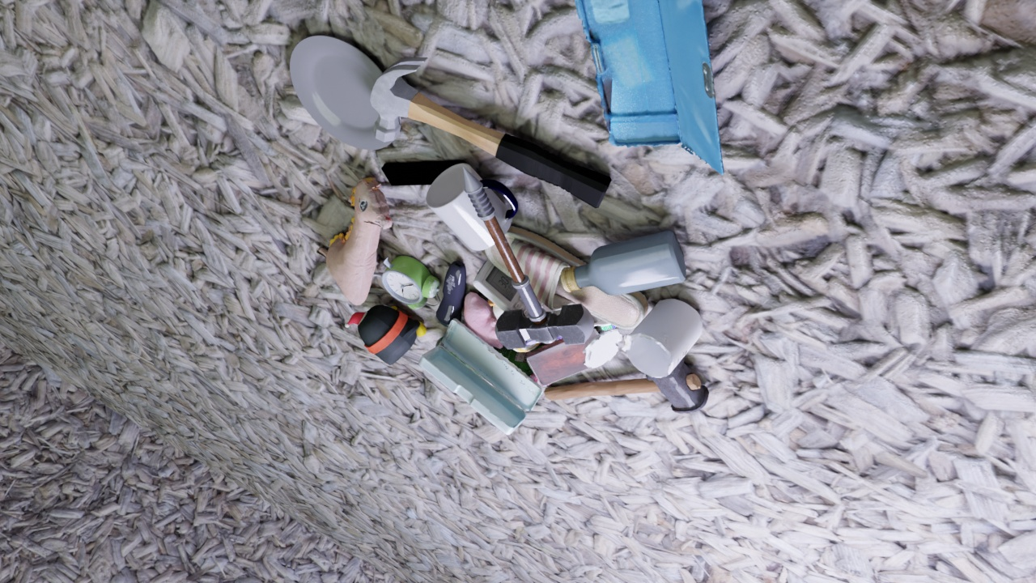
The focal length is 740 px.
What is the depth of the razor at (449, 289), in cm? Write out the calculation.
Edge pixels: (460, 261), (445, 325)
Real size across the view ≈ 11.2 cm
Apparent size = √((460 − 445)² + (325 − 261)²) = 66 px
Distance = focal length × real size / apparent size = 740 × 11.2 / 66 = 125.6 cm
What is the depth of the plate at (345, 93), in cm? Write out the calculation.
Edge pixels: (340, 39), (340, 141)
Real size across the view ≈ 14.3 cm
Apparent size = 141 − 39 = 102 px
Distance = focal length × real size / apparent size = 740 × 14.3 / 102 = 103.7 cm
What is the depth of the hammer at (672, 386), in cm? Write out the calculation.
Edge pixels: (544, 390), (708, 390)
Real size across the view ≈ 27.3 cm
Apparent size = 708 − 544 = 164 px
Distance = focal length × real size / apparent size = 740 × 27.3 / 164 = 123.2 cm
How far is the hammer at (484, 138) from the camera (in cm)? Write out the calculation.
Edge pixels: (371, 103), (609, 177)
Real size across the view ≈ 32.2 cm
Apparent size = √((609 − 371)² + (177 − 103)²) = 249 px
Distance = focal length × real size / apparent size = 740 × 32.2 / 249 = 95.7 cm
